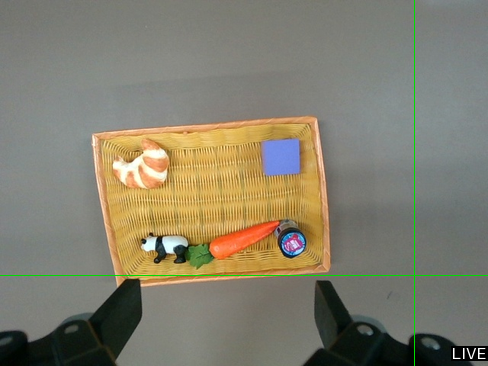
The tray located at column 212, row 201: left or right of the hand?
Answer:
Left.
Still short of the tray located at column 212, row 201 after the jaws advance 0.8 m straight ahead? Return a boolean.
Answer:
False
